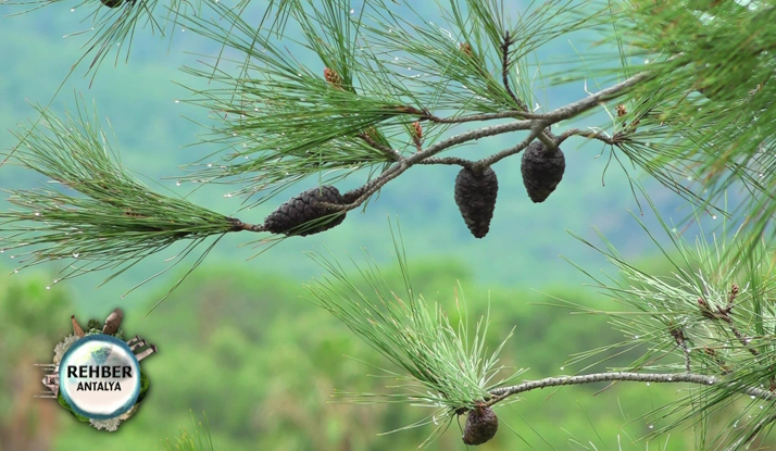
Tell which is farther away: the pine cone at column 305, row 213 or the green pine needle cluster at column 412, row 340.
I'd go with the green pine needle cluster.
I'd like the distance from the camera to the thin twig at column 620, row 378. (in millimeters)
Roughly 1118mm from the viewpoint.
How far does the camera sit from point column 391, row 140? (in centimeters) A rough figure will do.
Approximately 112cm.
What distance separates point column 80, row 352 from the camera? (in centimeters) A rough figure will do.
About 154cm.
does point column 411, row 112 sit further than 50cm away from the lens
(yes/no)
yes
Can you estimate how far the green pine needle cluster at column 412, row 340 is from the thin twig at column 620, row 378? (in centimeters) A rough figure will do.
About 22cm apart.
